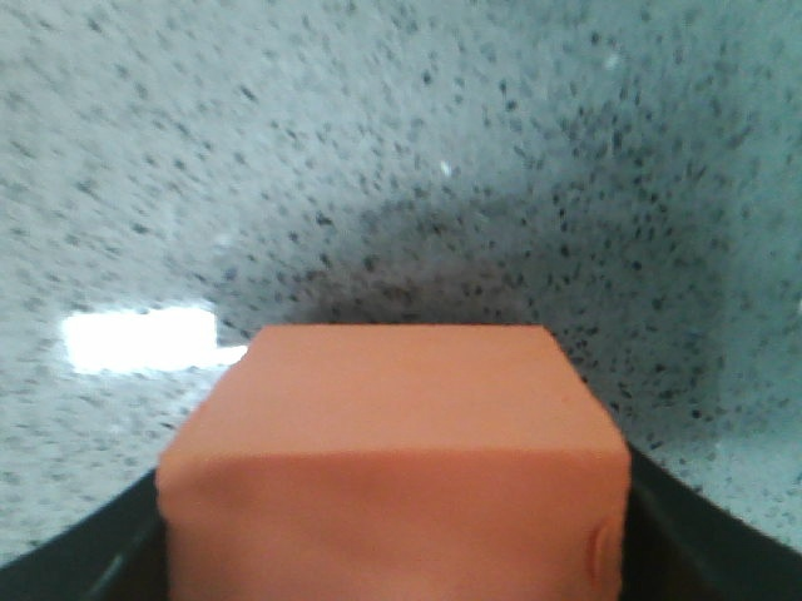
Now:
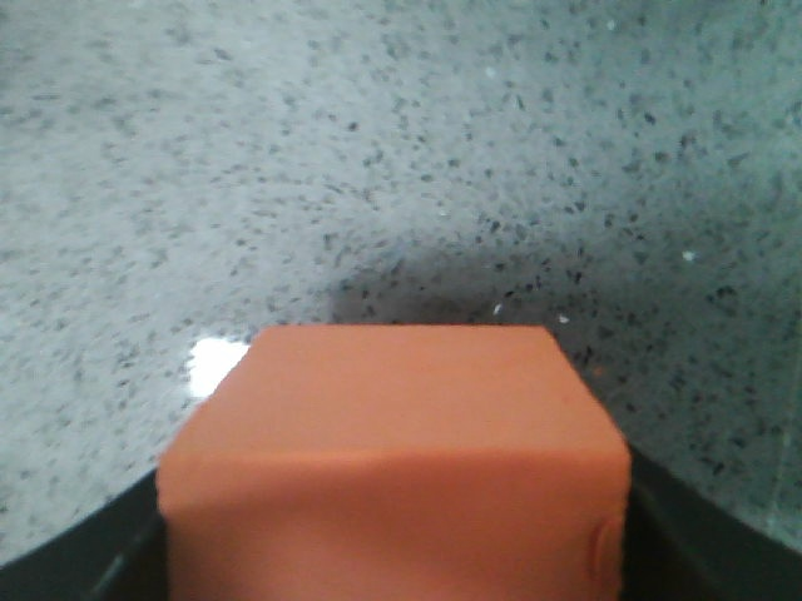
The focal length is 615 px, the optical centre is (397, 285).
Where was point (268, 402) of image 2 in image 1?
moved
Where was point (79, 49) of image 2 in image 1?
out of view
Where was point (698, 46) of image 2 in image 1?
out of view
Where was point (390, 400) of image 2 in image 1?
moved
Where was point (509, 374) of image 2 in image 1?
moved
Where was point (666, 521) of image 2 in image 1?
on the gripper
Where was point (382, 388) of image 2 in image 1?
moved
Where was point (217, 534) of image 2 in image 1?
moved
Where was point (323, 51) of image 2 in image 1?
out of view
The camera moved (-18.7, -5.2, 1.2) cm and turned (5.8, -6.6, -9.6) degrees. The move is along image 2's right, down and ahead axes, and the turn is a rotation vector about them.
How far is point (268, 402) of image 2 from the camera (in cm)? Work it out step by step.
Same point in image 1: it moved, so can't triangulate
Depth by eye ≈ 9.0 cm
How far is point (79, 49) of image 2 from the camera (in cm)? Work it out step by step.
Same point in image 1: out of view, so can't triangulate
Depth by eye ≈ 16.2 cm
